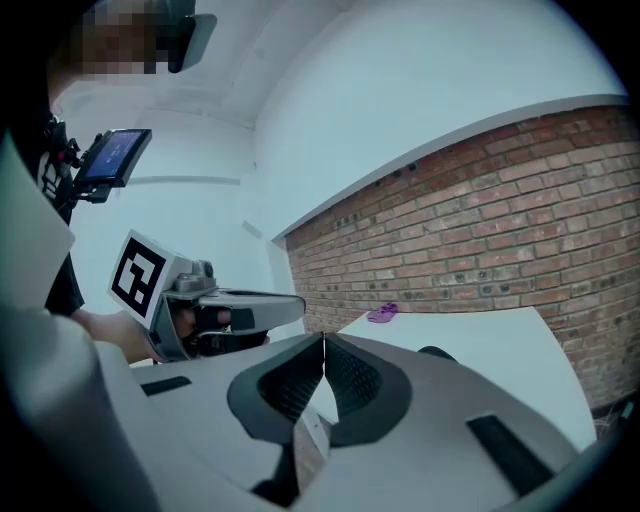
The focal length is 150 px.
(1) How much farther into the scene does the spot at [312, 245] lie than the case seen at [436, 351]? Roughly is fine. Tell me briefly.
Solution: The spot at [312, 245] sits 89 centimetres further back.
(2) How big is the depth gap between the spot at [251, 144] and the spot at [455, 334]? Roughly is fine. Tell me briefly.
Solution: My estimate is 115 centimetres.
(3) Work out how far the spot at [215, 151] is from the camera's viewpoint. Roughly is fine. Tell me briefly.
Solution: The camera is 126 centimetres from the spot at [215, 151].
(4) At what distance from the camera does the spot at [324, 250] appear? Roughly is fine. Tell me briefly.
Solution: Roughly 109 centimetres.
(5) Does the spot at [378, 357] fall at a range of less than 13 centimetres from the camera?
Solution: yes
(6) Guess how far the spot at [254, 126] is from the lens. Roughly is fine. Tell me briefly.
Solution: 154 centimetres or so.
